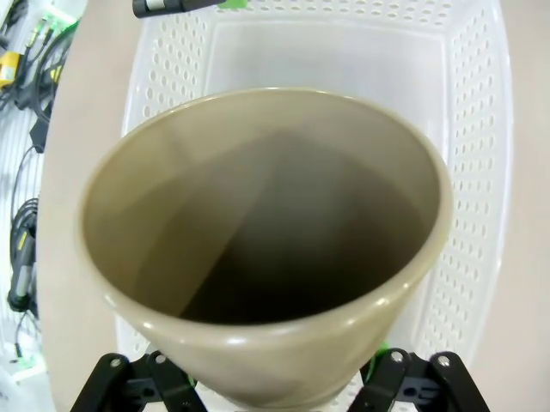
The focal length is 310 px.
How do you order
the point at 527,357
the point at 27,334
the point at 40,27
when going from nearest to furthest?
the point at 527,357
the point at 40,27
the point at 27,334

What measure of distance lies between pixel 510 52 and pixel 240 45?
243mm

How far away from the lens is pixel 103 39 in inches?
10.48

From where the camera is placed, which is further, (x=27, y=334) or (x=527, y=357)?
(x=27, y=334)

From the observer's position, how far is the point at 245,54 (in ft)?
0.776

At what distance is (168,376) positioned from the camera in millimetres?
85

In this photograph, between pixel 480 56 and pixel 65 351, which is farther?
pixel 65 351

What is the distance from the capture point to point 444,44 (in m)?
0.203

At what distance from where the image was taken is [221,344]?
0.161 feet

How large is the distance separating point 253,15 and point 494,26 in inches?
7.45

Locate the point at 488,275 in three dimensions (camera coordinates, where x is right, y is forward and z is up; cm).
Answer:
(10.5, 12.8, -2.8)

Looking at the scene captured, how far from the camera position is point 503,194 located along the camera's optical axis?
0.406ft

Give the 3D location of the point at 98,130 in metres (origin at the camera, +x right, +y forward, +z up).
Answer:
(-0.174, 0.264, 0.085)

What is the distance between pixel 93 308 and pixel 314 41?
0.319m

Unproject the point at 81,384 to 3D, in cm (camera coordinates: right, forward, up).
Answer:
(-22.5, 27.5, -19.3)

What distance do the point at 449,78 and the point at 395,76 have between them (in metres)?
0.045

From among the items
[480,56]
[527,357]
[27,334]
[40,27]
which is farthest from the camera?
[27,334]

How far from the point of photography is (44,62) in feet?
1.378

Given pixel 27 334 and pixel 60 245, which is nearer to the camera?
pixel 60 245

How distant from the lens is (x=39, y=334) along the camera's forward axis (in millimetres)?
464

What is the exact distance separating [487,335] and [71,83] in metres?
0.475

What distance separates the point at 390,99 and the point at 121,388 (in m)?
0.240

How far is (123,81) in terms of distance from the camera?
0.259 metres
